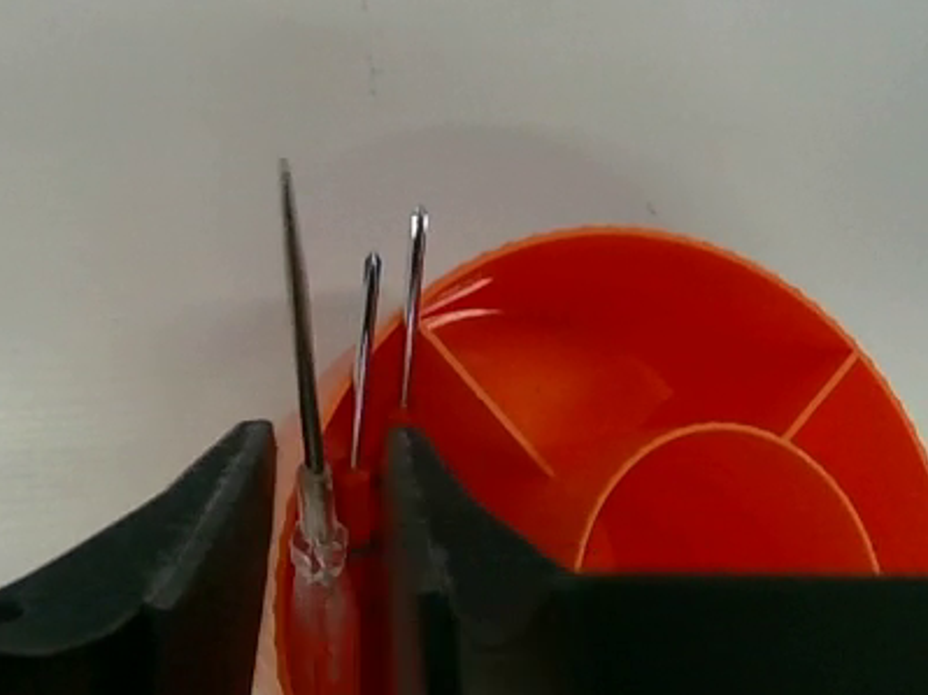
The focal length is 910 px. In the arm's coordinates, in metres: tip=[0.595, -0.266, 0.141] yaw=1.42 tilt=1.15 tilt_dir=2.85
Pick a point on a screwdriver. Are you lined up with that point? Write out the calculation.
Screwdriver: at (326, 617)
Where the gripper would land if lowered straight down: (313, 449)
Offset right in the image ~ 0.003 m
Offset up in the image ~ -0.028 m
Image right, in the arm's axes = (cos(yaw), sin(yaw)) = (cos(1.42), sin(1.42)) = (0.150, 0.989)
Image up, in the arm's axes = (-sin(yaw), cos(yaw)) = (-0.989, 0.150)
Move = offset right * image right + offset up * image up = 0.003 * (0.150, 0.989) + (-0.028) * (-0.989, 0.150) = (0.028, -0.001) m
Target = tip + move = (0.595, -0.266) + (0.028, -0.001) = (0.623, -0.267) m
Length of the move = sqrt(0.028**2 + (-0.001)**2) = 0.028 m
Lined up (within 0.02 m)? 0.028 >= 0.02, so no
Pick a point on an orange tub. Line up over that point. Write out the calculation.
Orange tub: at (673, 366)
Where the gripper would land if lowered straight down: (313, 449)
Offset right in the image ~ 0.102 m
Offset up in the image ~ 0.030 m
Image right, in the arm's axes = (cos(yaw), sin(yaw)) = (cos(1.42), sin(1.42)) = (0.150, 0.989)
Image up, in the arm's axes = (-sin(yaw), cos(yaw)) = (-0.989, 0.150)
Move = offset right * image right + offset up * image up = 0.102 * (0.150, 0.989) + 0.030 * (-0.989, 0.150) = (-0.014, 0.105) m
Target = tip + move = (0.595, -0.266) + (-0.014, 0.105) = (0.581, -0.161) m
Length of the move = sqrt((-0.014)**2 + 0.105**2) = 0.106 m
Lined up to begin with (within 0.02 m)? 0.106 >= 0.02, so no
